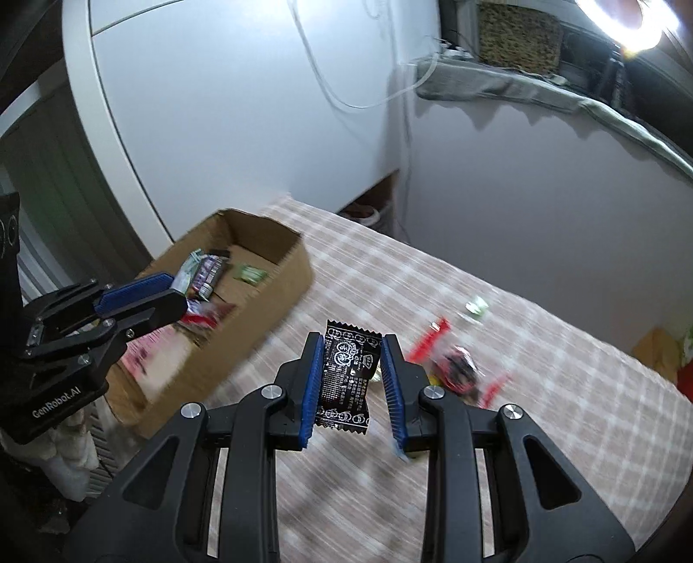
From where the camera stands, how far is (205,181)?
343mm

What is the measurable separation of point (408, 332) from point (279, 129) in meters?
0.383

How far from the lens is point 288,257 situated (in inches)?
9.39

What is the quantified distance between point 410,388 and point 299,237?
20.7cm

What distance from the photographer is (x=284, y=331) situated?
0.262 meters

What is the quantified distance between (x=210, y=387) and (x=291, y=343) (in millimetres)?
92

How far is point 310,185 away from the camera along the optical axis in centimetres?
51.8

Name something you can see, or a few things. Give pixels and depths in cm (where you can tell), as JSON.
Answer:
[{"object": "checked tablecloth", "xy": [570, 389]}, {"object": "small green sweet", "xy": [477, 308], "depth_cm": 24.7}, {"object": "box", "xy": [269, 277]}, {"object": "red-wrapped pack", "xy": [455, 368], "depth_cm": 18.4}, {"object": "black candy packet", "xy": [347, 377], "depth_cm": 11.4}]

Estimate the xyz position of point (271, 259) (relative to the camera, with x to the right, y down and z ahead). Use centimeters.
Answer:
(-9.6, -1.9, 32.7)

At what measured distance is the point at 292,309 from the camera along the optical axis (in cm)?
27.9

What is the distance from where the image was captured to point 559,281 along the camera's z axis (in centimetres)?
57.1

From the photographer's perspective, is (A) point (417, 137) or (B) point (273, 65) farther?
(A) point (417, 137)

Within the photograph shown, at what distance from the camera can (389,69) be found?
1.681 ft

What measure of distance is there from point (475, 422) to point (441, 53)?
0.967 m

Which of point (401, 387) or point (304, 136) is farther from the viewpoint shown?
point (304, 136)

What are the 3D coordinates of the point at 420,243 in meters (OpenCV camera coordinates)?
(0.245, -0.107, 0.879)

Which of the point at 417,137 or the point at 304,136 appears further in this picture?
the point at 417,137

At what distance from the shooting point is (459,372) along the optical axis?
0.594 ft
